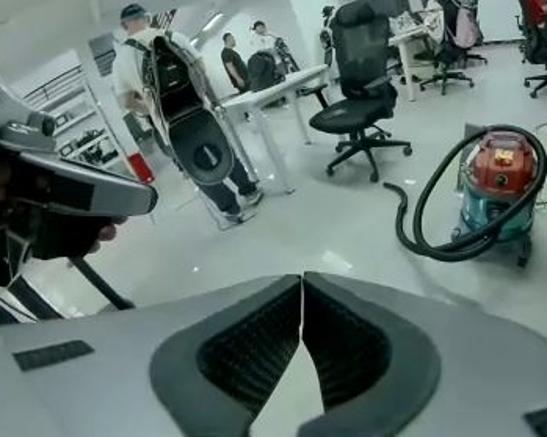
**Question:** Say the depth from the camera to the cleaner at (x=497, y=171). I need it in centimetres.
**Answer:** That's 59.8 cm.

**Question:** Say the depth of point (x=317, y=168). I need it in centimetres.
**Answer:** That's 199.1 cm.

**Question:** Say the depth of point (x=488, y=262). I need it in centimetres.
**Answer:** That's 79.2 cm.

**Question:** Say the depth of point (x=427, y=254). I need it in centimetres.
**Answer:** That's 81.2 cm.

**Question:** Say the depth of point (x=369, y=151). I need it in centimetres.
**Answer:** That's 159.1 cm.

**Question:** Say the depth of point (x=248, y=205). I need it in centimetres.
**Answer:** That's 198.7 cm.

